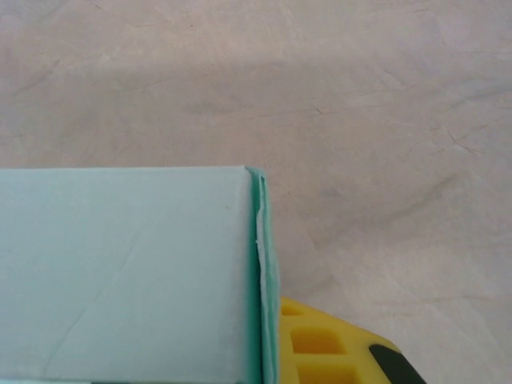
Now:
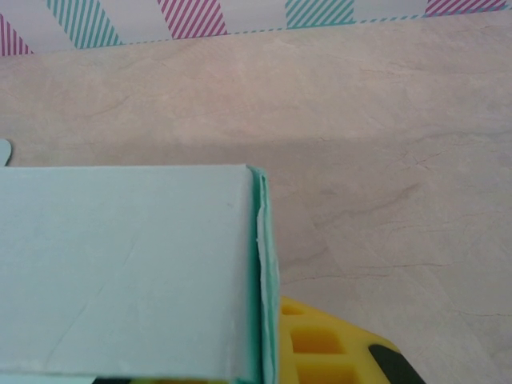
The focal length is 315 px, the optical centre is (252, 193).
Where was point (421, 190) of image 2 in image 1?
[459, 185]
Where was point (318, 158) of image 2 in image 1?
[315, 142]
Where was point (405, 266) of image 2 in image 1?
[437, 301]
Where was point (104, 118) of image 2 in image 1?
[31, 97]
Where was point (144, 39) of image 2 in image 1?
out of view
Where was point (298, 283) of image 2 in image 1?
hidden
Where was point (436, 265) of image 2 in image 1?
[481, 298]
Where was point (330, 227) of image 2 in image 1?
[336, 246]
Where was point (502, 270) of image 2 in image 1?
out of view
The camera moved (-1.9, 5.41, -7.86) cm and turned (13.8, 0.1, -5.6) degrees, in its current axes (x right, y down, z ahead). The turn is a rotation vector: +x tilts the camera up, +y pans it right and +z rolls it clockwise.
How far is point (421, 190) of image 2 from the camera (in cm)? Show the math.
Match in image 1: (459, 185)
Lens distortion: small
Corrected for the turn = (459, 185) rotated by (-13.8, -0.1, 5.6) degrees = (461, 283)
Disparity in y = 283 - 190 = 93 px
Pixels from centre = 283 - 193 = 90 px
Depth = (focal length * move down - pixels from centre * move ahead) / disparity = (315 * 5.41 - 90 * (-7.86)) / 93 = (1704.15 - (-707.4)) / 93 = 2411.55 / 93 = 25.9 cm
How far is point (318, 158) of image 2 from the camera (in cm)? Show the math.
Match in image 1: (315, 142)
Lens distortion: small
Corrected for the turn = (315, 142) rotated by (-13.8, -0.1, 5.6) degrees = (315, 225)
Disparity in y = 225 - 158 = 67 px
Pixels from centre = 225 - 193 = 32 px
Depth = (focal length * move down - pixels from centre * move ahead) / disparity = (315 * 5.41 - 32 * (-7.86)) / 67 = (1704.15 - (-251.52)) / 67 = 1955.67 / 67 = 29.2 cm
